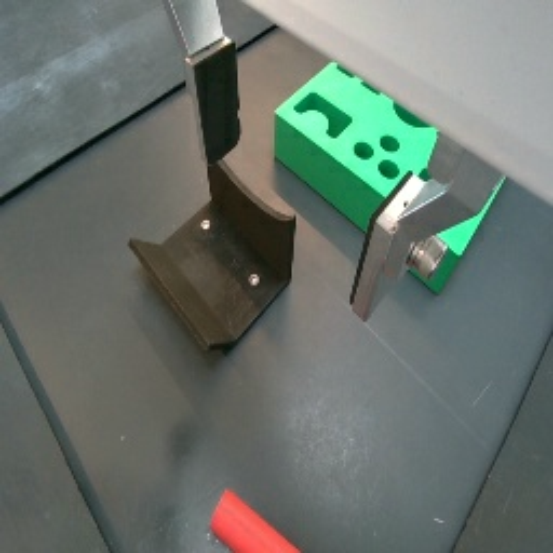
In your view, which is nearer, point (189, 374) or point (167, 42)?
point (189, 374)

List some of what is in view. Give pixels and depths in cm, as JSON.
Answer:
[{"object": "green board", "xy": [357, 141], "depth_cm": 36.8}, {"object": "dark fixture", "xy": [217, 271], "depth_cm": 34.4}]

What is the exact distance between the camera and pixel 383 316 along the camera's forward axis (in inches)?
13.04

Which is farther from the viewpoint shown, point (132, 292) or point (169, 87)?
point (169, 87)

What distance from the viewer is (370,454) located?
27.5 centimetres

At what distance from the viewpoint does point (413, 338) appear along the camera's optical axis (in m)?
0.322

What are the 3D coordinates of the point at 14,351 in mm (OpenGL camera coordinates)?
(-238, -52, -311)

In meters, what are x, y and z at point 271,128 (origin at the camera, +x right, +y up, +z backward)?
(0.001, 0.149, -0.453)

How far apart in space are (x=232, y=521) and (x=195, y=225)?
0.735ft

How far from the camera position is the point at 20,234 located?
369 millimetres

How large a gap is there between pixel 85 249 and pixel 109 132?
0.147 meters

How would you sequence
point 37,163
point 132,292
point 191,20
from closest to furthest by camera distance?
point 191,20 → point 132,292 → point 37,163

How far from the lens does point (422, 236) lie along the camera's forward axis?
105mm

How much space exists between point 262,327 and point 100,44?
0.353m

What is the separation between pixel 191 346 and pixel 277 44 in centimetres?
41.3

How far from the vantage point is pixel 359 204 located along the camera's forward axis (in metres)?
0.361

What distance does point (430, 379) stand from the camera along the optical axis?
0.304 meters

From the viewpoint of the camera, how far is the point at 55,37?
1.337ft
